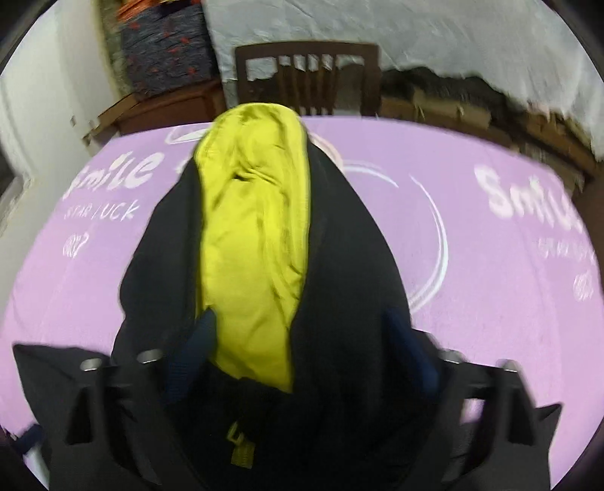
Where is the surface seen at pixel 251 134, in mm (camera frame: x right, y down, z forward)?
(-39, -91, 170)

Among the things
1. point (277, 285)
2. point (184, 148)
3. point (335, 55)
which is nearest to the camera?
point (277, 285)

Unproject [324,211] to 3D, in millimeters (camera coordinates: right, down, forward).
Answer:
(14, -20, 129)

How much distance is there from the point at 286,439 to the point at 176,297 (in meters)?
0.089

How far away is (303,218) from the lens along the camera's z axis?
12.5cm

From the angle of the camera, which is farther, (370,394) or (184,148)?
(184,148)

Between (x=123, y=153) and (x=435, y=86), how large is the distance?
90.7 cm

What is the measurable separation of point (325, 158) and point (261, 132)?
0.057 m

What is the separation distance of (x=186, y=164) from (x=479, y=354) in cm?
25.4

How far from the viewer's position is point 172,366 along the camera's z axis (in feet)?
0.201

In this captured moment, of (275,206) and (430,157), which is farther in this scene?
(430,157)

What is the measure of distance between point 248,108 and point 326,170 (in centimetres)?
10.5

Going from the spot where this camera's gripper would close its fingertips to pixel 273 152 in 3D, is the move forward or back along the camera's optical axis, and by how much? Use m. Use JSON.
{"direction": "forward", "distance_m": 0.026}

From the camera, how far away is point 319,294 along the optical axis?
0.105m

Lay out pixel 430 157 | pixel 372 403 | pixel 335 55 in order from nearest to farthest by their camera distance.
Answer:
1. pixel 372 403
2. pixel 430 157
3. pixel 335 55

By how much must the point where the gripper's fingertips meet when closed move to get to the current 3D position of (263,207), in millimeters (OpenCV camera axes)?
(-22, -59, 2)

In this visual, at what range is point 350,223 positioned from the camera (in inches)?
5.02

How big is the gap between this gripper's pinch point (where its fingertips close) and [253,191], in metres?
0.077

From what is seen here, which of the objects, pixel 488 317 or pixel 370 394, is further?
pixel 488 317

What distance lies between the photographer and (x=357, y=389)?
0.081 m

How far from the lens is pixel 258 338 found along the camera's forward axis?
4.01 inches

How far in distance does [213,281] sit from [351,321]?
2.80 inches

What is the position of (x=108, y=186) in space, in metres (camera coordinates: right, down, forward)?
(-0.243, -0.077, 0.213)

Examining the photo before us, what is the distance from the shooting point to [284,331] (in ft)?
0.333

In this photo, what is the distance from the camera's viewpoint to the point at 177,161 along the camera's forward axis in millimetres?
220

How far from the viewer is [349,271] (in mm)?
111

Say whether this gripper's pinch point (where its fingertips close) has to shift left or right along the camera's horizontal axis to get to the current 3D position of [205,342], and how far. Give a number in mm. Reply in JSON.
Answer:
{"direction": "left", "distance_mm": 40}
